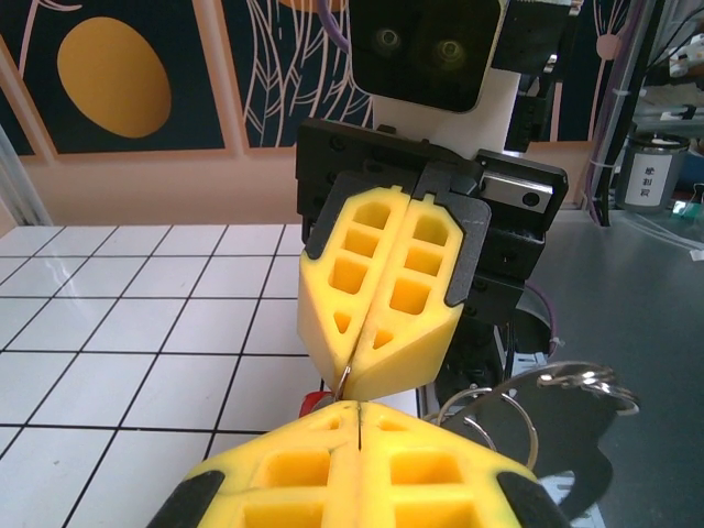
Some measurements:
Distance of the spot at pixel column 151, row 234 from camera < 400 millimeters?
No
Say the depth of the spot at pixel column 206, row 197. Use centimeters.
Around 78.9 centimeters.
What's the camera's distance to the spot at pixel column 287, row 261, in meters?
I'd estimate 0.651 meters.
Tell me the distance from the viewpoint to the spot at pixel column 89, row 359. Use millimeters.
I'd estimate 508 millimeters.
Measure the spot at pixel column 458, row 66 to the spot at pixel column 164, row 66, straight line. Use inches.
That's roughly 26.6 inches.
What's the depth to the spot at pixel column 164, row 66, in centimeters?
Estimated at 66.6 centimeters.
